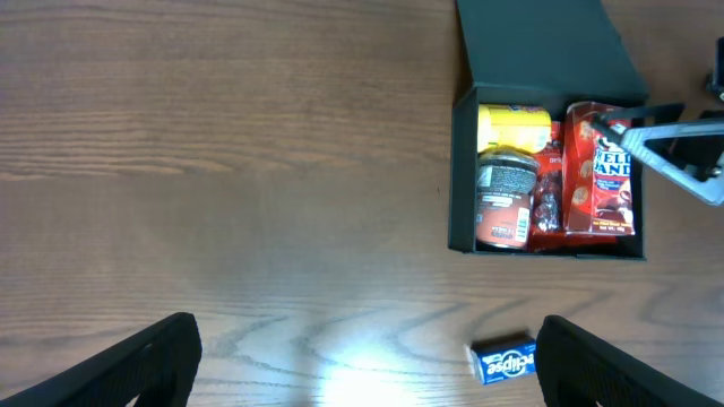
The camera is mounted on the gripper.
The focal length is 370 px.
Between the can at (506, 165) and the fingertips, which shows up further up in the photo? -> The can at (506, 165)
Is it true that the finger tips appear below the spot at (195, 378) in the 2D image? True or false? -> False
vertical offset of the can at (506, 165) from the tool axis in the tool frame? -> Down 0.069 meters
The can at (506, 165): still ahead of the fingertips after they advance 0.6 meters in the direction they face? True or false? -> False
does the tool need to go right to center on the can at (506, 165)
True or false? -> True
